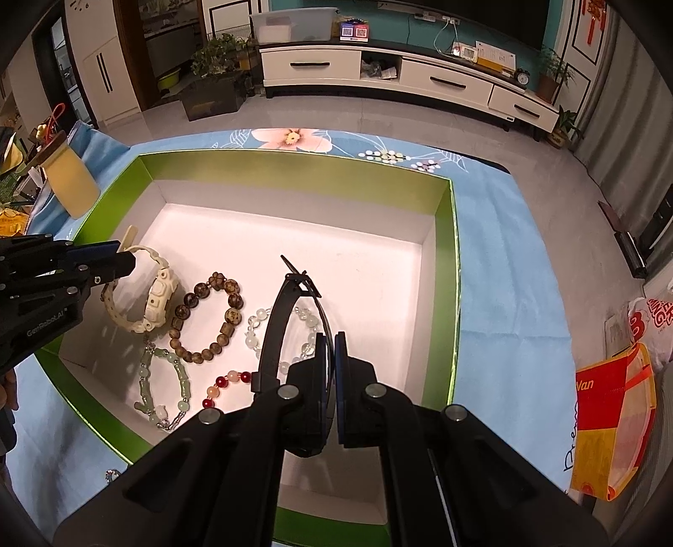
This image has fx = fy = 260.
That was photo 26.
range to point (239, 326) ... 0.174m
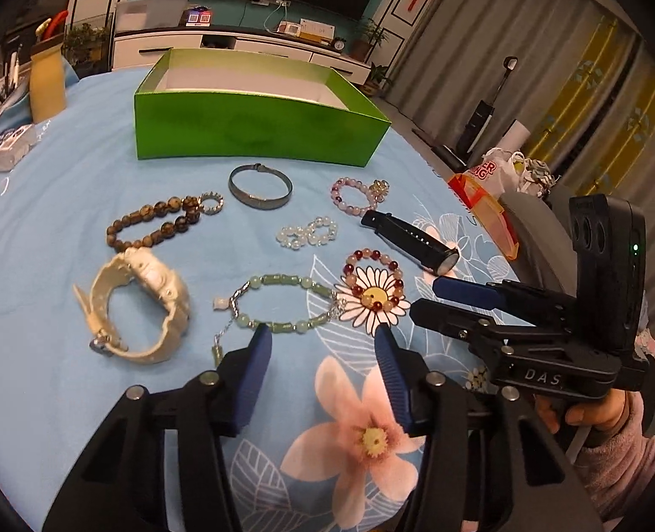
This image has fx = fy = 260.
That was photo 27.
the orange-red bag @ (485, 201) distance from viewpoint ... 0.755m
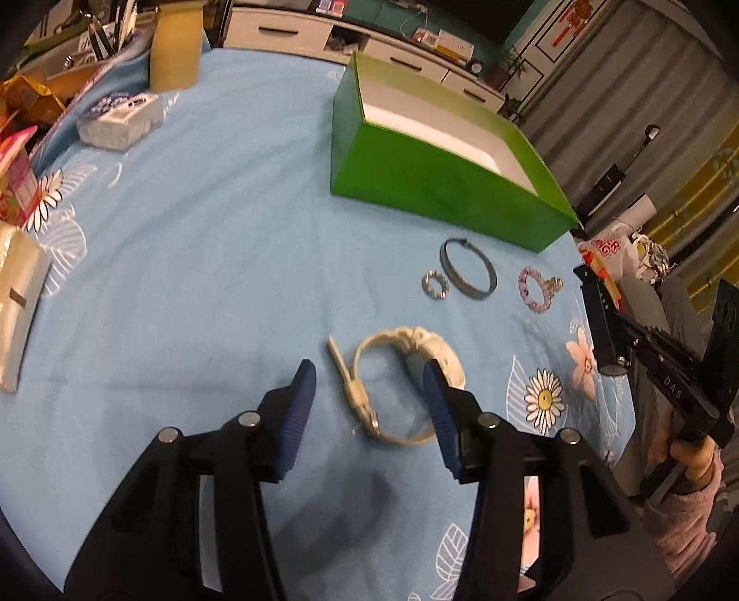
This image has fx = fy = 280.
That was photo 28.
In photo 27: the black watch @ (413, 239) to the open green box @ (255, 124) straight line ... 0.187m
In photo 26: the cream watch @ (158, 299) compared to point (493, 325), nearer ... the cream watch @ (158, 299)
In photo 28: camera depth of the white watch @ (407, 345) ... 0.157m
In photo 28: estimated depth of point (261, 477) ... 0.063m
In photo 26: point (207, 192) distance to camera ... 0.212m
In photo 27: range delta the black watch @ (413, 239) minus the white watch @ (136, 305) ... 0.109m
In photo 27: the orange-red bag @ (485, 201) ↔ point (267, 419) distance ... 0.902m
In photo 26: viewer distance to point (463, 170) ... 0.279m
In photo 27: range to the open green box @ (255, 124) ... 0.219m
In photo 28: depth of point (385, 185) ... 0.214m
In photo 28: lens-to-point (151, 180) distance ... 0.155m
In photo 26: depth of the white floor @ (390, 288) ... 0.190m
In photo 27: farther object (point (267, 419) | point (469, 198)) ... point (469, 198)
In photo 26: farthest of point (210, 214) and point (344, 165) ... point (210, 214)
